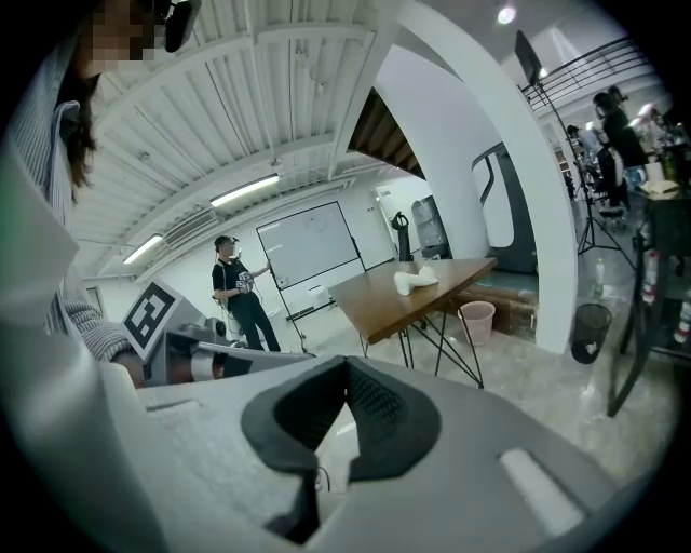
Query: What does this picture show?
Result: A fisheye view from a gripper shows a bright white room with a wooden table, a whiteboard, bins and several people.
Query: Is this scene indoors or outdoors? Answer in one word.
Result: Indoors
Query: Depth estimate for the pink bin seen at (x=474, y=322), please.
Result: Close to 91 cm.
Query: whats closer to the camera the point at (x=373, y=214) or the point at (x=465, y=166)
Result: That would be the point at (x=465, y=166).
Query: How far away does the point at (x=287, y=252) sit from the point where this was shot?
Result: Estimated at 207 cm.
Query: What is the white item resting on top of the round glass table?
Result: The table is wooden and angular, not round glass.
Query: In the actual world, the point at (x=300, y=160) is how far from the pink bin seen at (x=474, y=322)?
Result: Best guess: 339 cm.
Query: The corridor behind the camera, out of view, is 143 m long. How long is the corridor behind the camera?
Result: The corridor is 143 m long.
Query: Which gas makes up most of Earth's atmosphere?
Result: Nitrogen makes up most of Earth's atmosphere.
